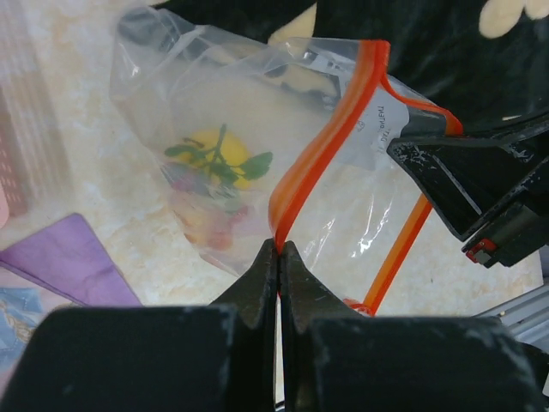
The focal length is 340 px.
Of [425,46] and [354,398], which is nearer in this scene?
[354,398]

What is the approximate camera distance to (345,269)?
46.8 centimetres

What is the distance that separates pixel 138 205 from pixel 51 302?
0.130 meters

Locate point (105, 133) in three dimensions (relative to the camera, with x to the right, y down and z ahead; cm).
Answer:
(-19.1, -8.1, 36.7)

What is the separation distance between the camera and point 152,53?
1.203 ft

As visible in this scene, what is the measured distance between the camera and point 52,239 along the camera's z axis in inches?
13.50

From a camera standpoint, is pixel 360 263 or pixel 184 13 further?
pixel 360 263

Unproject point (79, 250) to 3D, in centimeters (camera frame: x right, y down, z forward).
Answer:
(-21.1, 4.6, 35.2)

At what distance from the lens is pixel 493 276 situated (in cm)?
59.6

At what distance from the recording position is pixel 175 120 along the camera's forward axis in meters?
0.373

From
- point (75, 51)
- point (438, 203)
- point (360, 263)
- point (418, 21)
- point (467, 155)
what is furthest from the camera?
point (360, 263)

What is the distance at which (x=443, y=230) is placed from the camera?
55.3cm

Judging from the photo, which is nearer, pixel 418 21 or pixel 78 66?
pixel 418 21

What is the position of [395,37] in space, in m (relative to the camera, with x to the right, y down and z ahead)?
(0.121, -0.176, 0.345)

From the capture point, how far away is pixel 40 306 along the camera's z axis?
1.098 ft

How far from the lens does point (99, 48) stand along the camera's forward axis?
14.44 inches

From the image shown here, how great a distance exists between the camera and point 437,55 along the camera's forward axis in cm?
35.2

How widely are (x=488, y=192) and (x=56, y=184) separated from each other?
38.7 cm

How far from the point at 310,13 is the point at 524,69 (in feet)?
0.787

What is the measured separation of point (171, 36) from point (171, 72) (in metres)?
0.036

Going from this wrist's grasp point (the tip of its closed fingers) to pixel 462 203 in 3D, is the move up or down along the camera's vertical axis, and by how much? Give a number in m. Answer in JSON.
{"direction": "up", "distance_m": 0.021}

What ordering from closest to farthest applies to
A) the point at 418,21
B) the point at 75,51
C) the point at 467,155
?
the point at 467,155 < the point at 418,21 < the point at 75,51

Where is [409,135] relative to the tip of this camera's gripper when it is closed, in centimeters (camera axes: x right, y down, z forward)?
(8.6, -6.6, 7.2)

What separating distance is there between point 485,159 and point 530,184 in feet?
0.093

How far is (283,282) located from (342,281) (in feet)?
1.270

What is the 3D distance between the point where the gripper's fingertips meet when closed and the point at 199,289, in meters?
0.281

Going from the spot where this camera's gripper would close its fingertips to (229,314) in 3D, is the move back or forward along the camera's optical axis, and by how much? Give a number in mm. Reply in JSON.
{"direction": "back", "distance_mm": 114}
